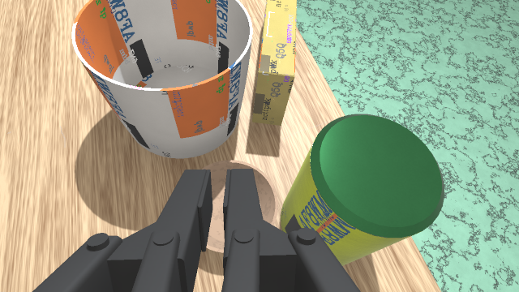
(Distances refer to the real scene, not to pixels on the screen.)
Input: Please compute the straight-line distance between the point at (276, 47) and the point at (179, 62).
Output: around 11.7 centimeters
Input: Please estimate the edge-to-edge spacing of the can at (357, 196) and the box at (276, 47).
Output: around 6.6 centimeters
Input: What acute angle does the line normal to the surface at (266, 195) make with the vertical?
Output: around 62 deg
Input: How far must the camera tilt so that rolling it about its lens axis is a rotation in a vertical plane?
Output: around 59 deg
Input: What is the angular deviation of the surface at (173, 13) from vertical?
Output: around 3 deg
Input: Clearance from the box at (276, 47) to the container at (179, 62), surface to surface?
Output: around 0.8 centimeters
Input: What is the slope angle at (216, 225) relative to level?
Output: around 0 deg
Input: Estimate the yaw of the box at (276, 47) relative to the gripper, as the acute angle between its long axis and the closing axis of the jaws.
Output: around 83 deg
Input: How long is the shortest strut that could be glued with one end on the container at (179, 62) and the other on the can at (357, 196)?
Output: around 7.3 centimeters
